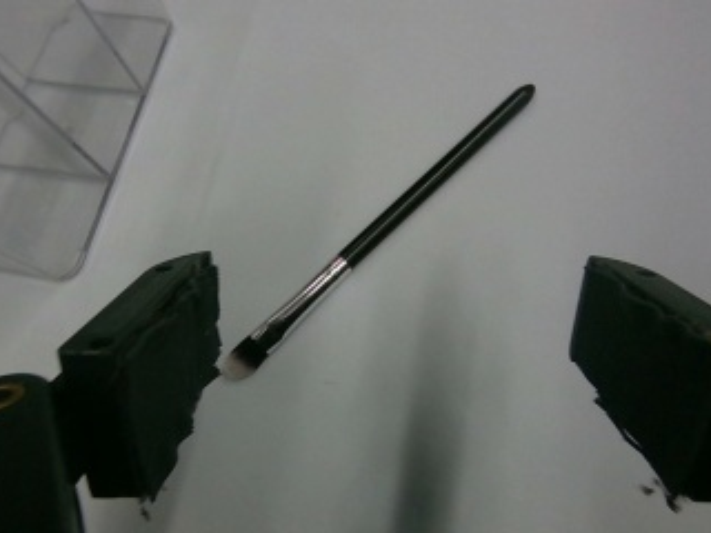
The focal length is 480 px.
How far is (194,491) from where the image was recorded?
150 millimetres

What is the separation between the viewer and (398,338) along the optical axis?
16.2 cm

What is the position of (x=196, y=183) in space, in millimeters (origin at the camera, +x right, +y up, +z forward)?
(-62, 33, 188)

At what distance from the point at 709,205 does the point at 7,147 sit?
0.896 ft

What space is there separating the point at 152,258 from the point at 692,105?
0.213 metres

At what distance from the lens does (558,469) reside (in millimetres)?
145

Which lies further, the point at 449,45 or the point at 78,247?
the point at 449,45

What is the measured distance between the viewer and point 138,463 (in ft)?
0.230

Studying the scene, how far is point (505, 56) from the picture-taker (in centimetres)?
19.9

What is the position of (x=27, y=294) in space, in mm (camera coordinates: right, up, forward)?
(-123, -10, 178)

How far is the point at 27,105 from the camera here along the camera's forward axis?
0.670 feet

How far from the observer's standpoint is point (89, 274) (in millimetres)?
178

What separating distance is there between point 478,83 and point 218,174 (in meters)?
0.110

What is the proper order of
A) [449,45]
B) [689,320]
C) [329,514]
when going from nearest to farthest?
1. [689,320]
2. [329,514]
3. [449,45]

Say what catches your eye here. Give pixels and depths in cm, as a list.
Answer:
- brush (381, 229): 17.1 cm

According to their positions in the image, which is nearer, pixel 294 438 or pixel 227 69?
pixel 294 438

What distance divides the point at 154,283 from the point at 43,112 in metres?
0.166

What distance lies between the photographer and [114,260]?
180mm
